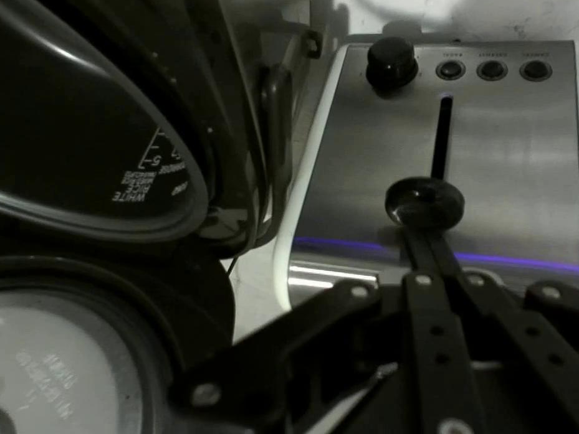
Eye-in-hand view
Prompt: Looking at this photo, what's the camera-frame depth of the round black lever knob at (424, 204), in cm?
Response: About 18.6 cm from the camera.

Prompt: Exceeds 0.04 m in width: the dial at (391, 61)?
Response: No.

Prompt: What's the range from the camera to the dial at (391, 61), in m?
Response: Roughly 0.254 m.

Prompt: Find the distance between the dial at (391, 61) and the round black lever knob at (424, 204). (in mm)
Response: I'd say 105 mm.

